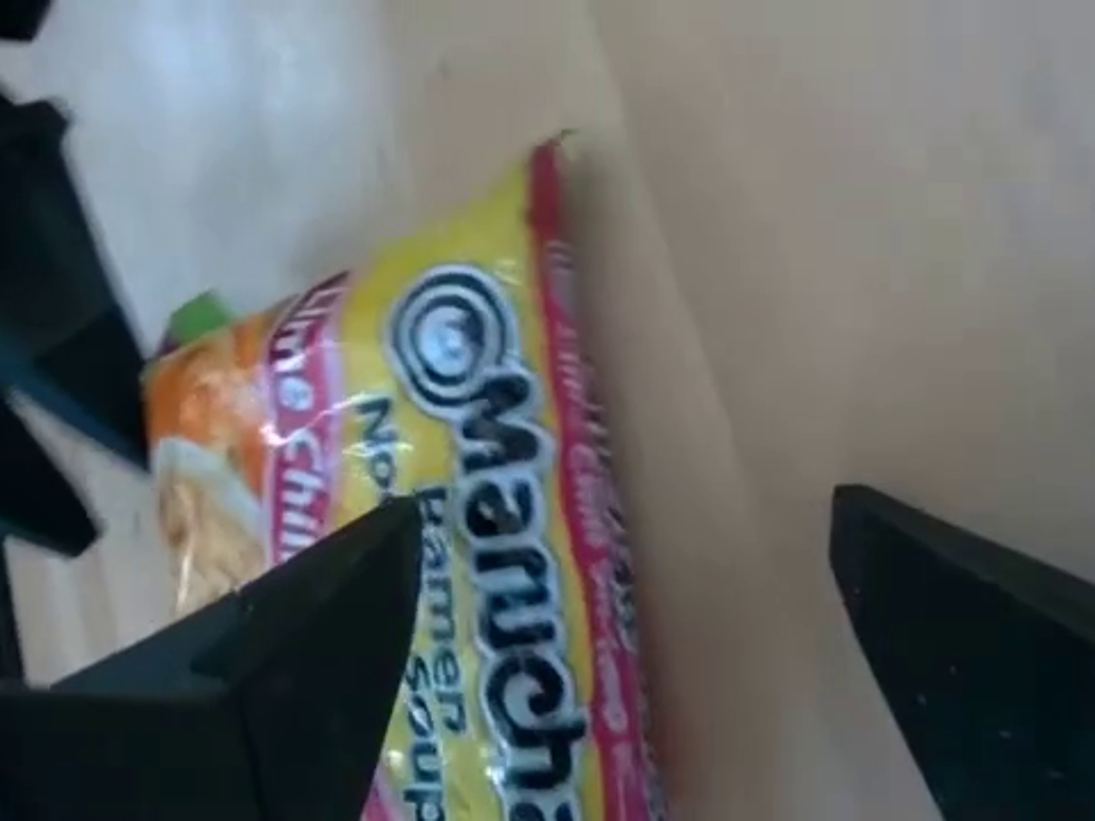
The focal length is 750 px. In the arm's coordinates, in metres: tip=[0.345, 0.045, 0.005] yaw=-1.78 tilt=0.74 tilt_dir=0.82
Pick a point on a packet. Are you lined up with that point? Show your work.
Packet: at (448, 502)
Where the gripper would land, going straight down: (628, 534)
Offset right in the image ≈ -0.024 m
Offset up in the image ≈ 0.003 m
Image right, in the arm's axes = (cos(yaw), sin(yaw)) = (cos(-1.78), sin(-1.78)) = (-0.208, -0.978)
Image up, in the arm's axes = (-sin(yaw), cos(yaw)) = (0.978, -0.208)
Move = offset right * image right + offset up * image up = -0.024 * (-0.208, -0.978) + 0.003 * (0.978, -0.208) = (0.008, 0.023) m
Goal = tip + move = (0.345, 0.045) + (0.008, 0.023) = (0.353, 0.068) m
Distance to move = sqrt(0.008^2 + 0.023^2) = 0.024 m
Lined up (within 0.02 m)? 0.024 >= 0.02, so no
